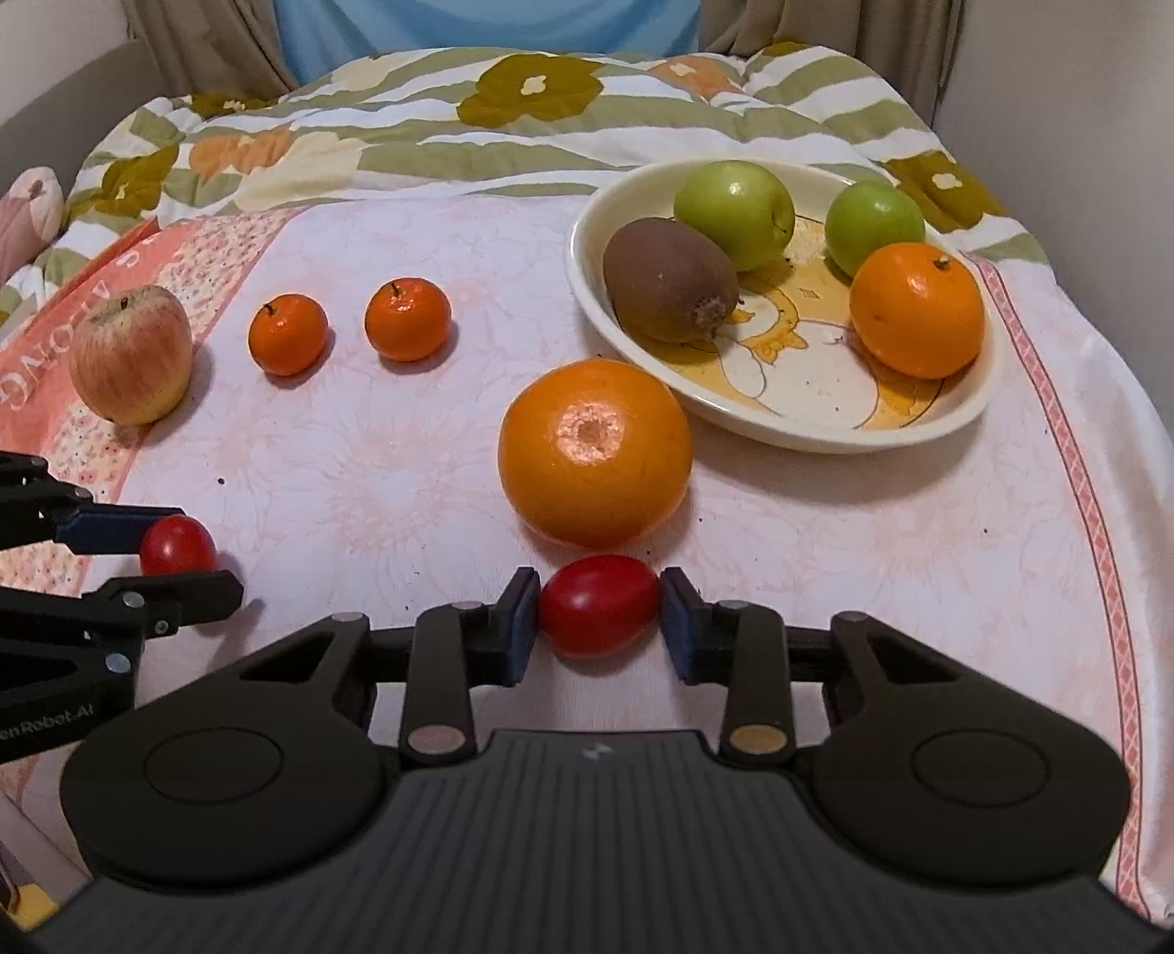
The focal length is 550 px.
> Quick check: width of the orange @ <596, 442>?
about 5.5 centimeters
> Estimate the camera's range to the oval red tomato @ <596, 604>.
about 12.7 centimeters
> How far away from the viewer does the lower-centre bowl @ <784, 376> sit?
about 20.7 centimeters
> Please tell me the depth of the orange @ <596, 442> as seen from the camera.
about 14.7 centimeters
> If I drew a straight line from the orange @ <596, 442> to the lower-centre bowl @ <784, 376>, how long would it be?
about 10.0 centimeters
